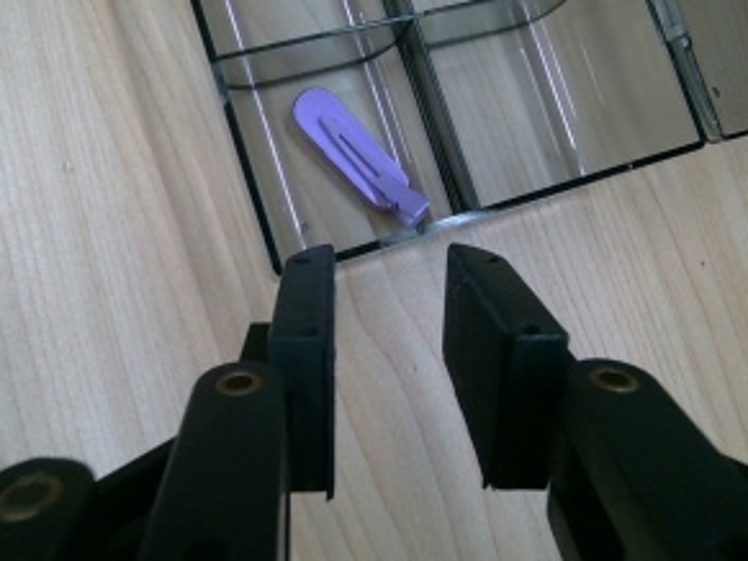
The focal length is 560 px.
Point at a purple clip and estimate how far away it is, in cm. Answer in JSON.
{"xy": [358, 147], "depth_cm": 17.5}
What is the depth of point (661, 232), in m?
0.20
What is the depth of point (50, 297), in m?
0.16
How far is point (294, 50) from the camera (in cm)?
15.7
